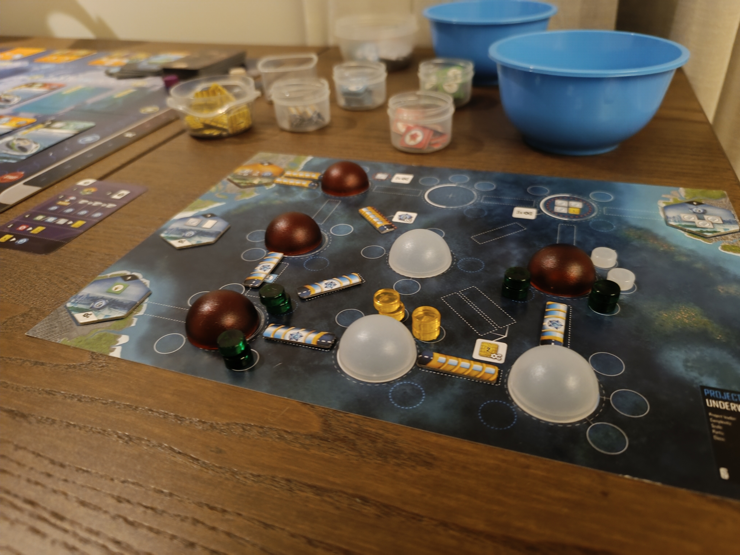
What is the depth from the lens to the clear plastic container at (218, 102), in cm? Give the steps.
Edges: (166, 99), (255, 98)
Actual size parallel to the image plane ≈ 7.3 cm
Apparent size = √((255 - 166)² + (99 - 98)²) = 89 px
Focal length ≈ 510 px
Depth = focal length · actual size / apparent size = 510 · 7.3 / 89 = 41.8 cm
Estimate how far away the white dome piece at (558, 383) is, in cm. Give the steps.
Edges: (507, 383), (598, 383)
Actual size parallel to the image plane ≈ 3.3 cm
Apparent size = 598 - 507 = 91 px
Depth = focal length · actual size / apparent size = 510 · 3.3 / 91 = 18.5 cm
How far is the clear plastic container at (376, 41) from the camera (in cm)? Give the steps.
Edges: (335, 36), (415, 36)
Actual size parallel to the image plane ≈ 9.1 cm
Apparent size = 415 - 335 = 80 px
Depth = focal length · actual size / apparent size = 510 · 9.1 / 80 = 58.0 cm
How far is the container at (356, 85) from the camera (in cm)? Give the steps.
Edges: (334, 85), (386, 85)
Actual size parallel to the image plane ≈ 4.7 cm
Apparent size = 386 - 334 = 52 px
Depth = focal length · actual size / apparent size = 510 · 4.7 / 52 = 46.1 cm
